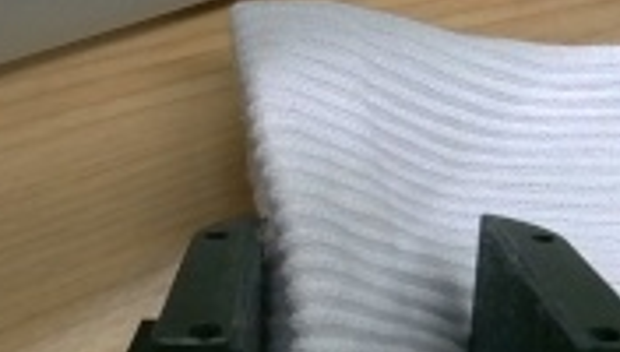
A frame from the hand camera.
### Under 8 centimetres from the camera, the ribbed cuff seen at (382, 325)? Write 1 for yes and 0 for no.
0

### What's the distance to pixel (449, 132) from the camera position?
16.5 centimetres.

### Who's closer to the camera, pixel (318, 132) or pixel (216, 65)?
Pixel (318, 132).

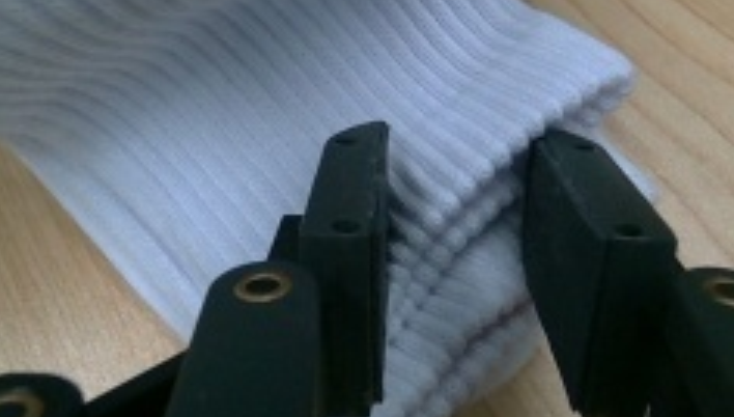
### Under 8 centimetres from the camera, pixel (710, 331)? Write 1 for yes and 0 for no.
1

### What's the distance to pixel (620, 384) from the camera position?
7.3 centimetres.

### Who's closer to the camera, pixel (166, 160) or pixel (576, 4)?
Pixel (166, 160).

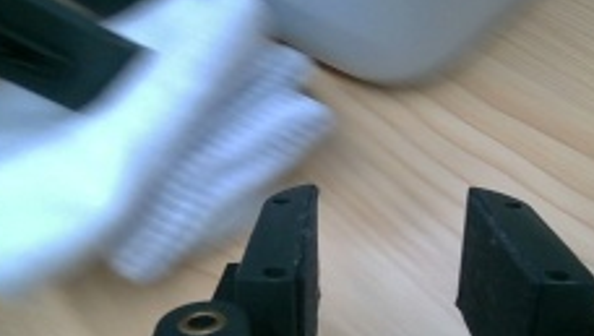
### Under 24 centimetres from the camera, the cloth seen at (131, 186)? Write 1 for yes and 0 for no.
1

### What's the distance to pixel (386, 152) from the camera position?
17.9 centimetres.

